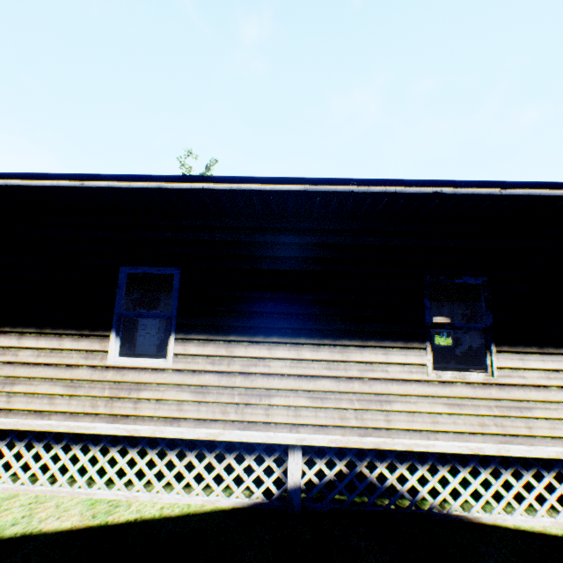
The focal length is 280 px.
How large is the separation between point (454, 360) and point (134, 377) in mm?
14519

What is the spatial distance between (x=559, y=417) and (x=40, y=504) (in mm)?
7664

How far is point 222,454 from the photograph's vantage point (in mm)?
5820

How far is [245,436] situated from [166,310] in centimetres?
1192

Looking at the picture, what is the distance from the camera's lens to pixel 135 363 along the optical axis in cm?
447

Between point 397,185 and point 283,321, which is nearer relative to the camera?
point 397,185

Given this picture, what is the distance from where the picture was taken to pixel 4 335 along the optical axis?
4625mm

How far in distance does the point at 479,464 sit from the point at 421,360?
1.70 meters

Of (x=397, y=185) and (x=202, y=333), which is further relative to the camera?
(x=202, y=333)

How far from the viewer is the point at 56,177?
3.62m

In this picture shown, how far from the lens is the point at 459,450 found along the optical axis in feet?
13.2

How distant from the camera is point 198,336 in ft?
14.8

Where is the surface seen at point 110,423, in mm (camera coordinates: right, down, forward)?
(-2645, 2196, 4352)

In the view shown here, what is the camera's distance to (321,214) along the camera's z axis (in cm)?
459

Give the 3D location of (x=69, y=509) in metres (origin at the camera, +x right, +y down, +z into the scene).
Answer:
(-2.99, 3.21, 3.96)

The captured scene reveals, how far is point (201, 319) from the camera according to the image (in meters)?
4.56

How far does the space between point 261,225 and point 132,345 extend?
12.9 meters

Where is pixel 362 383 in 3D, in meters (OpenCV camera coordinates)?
(1.25, 1.57, 4.32)

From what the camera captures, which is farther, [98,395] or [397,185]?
[98,395]

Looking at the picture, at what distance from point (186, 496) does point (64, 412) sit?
7.57 ft

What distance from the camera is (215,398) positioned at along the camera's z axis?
436cm
